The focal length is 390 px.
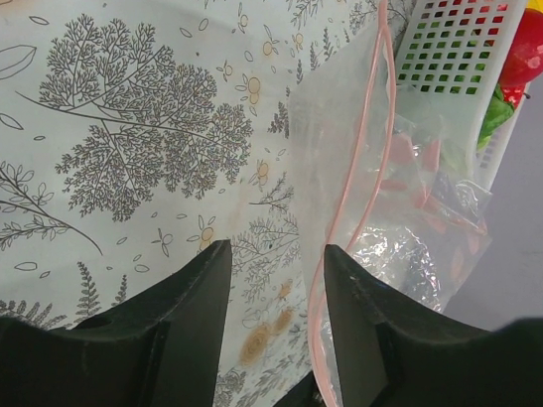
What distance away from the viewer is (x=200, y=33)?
0.637ft

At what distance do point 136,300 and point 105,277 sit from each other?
0.117m

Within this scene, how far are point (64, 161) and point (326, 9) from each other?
20.6 centimetres

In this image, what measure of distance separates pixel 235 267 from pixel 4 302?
0.149 m

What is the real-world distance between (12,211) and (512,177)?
0.729 metres

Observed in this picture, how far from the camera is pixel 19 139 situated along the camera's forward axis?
0.145 meters

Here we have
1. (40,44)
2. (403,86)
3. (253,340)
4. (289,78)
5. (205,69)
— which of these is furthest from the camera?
(403,86)

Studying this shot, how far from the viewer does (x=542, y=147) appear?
63.0 cm

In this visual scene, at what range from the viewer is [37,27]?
13.8cm

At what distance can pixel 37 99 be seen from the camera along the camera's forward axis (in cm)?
14.5

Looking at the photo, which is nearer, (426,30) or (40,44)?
(40,44)

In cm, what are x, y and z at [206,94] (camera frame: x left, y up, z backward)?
(3.5, 5.8, -21.0)

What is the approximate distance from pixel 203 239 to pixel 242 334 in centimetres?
11.5

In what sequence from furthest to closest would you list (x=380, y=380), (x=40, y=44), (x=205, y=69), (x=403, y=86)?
(x=403, y=86) → (x=205, y=69) → (x=40, y=44) → (x=380, y=380)

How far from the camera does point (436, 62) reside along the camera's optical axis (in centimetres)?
34.5

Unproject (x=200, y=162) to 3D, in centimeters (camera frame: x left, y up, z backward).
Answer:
(4.0, 2.3, -22.1)

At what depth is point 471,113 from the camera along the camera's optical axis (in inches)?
11.98

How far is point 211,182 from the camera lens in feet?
0.771

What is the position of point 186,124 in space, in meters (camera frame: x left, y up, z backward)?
(0.045, 0.041, -0.206)

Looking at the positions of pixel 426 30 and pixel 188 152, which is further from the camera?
pixel 426 30

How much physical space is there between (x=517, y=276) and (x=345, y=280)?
2.382ft

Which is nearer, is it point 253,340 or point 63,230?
point 63,230

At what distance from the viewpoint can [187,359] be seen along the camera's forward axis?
8.1cm
